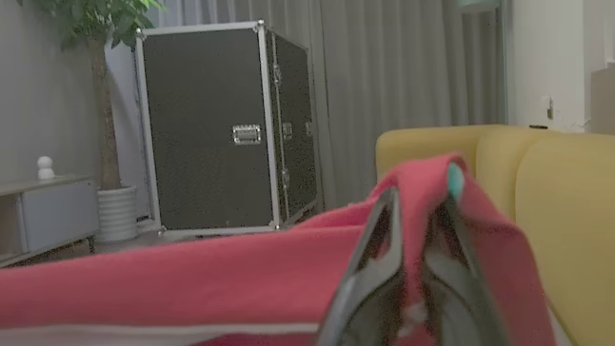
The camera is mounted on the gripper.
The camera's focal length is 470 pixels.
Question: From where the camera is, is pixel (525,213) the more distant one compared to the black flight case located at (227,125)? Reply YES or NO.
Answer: NO

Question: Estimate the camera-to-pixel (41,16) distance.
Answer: 3.26 m

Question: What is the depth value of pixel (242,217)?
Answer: 2.79 m

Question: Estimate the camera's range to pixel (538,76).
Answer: 2.27 m

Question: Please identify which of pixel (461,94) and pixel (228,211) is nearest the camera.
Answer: pixel (228,211)

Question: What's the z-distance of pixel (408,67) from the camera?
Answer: 3.54 m

